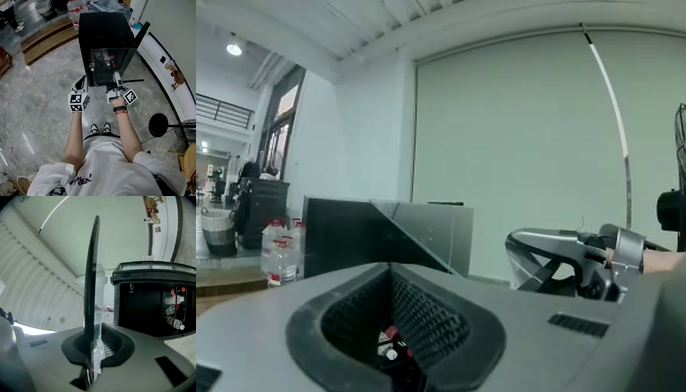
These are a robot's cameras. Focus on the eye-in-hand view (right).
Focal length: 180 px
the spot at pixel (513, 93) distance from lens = 151.6 centimeters
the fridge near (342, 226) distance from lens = 35.0 centimeters
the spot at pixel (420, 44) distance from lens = 165.4 centimeters
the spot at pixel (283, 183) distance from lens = 179.8 centimeters
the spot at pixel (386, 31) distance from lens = 164.7 centimeters
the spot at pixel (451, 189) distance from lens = 167.4 centimeters
